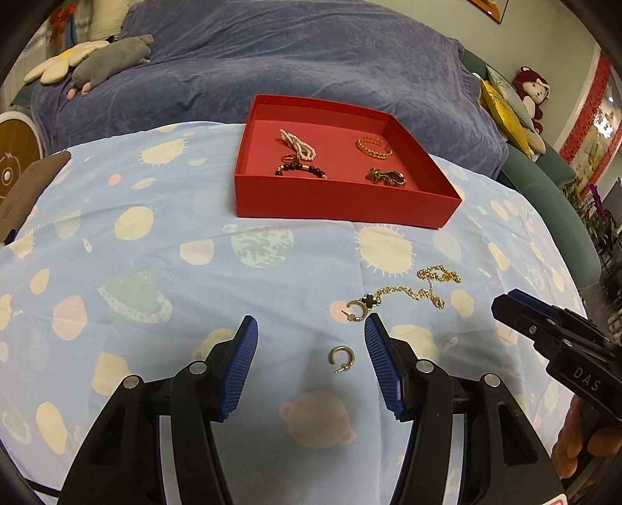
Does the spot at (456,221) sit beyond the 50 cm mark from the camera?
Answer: No.
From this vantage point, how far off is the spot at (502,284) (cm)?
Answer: 24.2 cm.
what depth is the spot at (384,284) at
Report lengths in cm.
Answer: 20.8 cm.
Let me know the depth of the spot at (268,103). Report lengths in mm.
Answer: 325 mm.
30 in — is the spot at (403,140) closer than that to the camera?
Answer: Yes.
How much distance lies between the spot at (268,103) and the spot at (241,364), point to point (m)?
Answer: 0.382 m.
